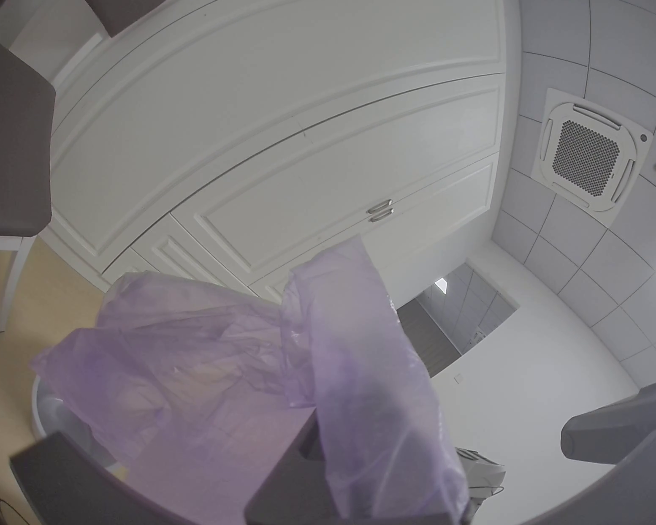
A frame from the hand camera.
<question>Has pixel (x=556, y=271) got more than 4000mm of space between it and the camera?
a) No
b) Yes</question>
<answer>a</answer>
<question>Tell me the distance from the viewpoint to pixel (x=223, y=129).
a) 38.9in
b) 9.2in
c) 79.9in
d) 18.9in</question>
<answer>d</answer>
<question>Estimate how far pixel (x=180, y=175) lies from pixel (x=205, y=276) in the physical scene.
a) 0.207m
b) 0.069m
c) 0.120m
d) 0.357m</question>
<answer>d</answer>
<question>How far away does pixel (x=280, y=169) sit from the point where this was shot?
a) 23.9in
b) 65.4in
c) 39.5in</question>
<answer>a</answer>
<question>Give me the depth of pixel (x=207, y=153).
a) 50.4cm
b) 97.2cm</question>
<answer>a</answer>
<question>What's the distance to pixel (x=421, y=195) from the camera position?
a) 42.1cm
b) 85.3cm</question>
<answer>b</answer>
